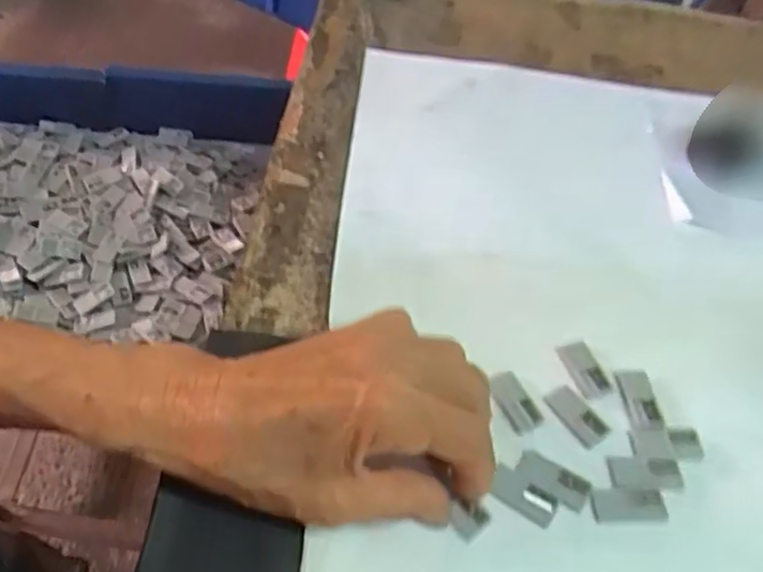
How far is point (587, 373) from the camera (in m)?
0.313
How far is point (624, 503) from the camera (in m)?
0.277
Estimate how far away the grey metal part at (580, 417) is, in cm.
30.2
